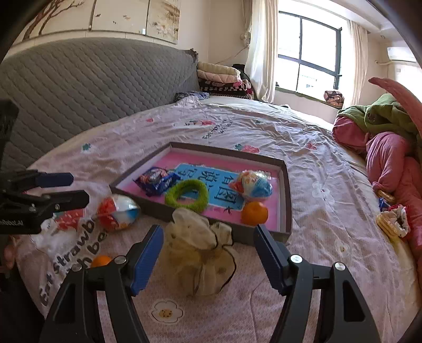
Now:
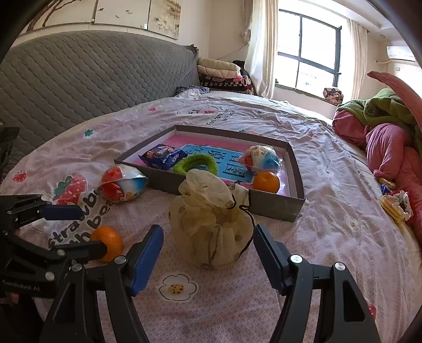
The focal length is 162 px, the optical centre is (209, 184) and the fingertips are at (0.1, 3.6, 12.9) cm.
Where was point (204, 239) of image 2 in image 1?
[189, 274]
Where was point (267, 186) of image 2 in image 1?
[255, 219]
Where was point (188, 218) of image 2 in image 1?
[175, 257]
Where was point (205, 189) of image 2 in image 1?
[190, 230]
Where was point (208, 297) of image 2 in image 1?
[192, 321]
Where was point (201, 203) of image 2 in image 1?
[185, 244]
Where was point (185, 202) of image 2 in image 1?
[172, 241]
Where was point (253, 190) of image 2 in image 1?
[238, 225]
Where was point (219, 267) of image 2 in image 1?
[203, 297]
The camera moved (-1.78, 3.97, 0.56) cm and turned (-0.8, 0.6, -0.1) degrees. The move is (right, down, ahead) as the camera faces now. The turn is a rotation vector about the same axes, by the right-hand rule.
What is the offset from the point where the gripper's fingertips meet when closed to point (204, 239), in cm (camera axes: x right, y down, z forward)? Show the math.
Match in image 1: (189, 274)
Lens distortion: too large to triangulate
Depth by eye ≈ 13.4 cm
Right of the camera ≈ -0.4 cm
Down from the camera ≈ 4.7 cm
From the fingertips = (right, down, depth) - fingertips = (-0.4, 4.7, 13.4) - (0.1, 3.6, 12.9) = (-0.5, 1.1, 0.5) cm
Between the fingers? maybe
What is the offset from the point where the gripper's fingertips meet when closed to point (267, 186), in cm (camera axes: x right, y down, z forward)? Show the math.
Match in image 1: (255, 219)
Lens distortion: small
With the camera's turn undone = (255, 219) rotated by (0.8, -0.6, 0.1) degrees = (253, 217)
Shift in y = 217 - 186 = 31 px
Pixels from centre = 217 - 184 = 33 px
Depth = (focal length * move down - pixels from centre * move ahead) / shift = (162 * 3.97 - 33 * 0.56) / 31 = (643.14 - 18.48) / 31 = 624.66 / 31 = 20.2 cm
Right of the camera ≈ 7.6 cm
Down from the camera ≈ 0.3 cm
From the fingertips = (right, down, depth) - fingertips = (7.6, 0.3, 20.2) - (0.1, 3.6, 12.9) = (7.5, -3.3, 7.3) cm
Between the fingers? no
